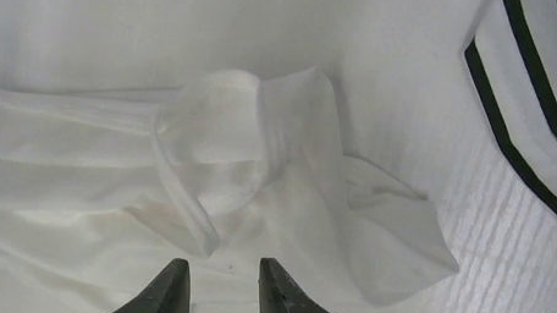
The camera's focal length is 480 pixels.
The fabric at (546, 51) left or right of gripper?
A: left
B: right
B

Quick one: is the gripper right or left of the white cloth at (80, 192) in the frame?
A: left
B: right
B

vertically in the picture, does the fabric at (546, 51) go down or up to reach the white cloth at (80, 192)?
A: up
B: down
B

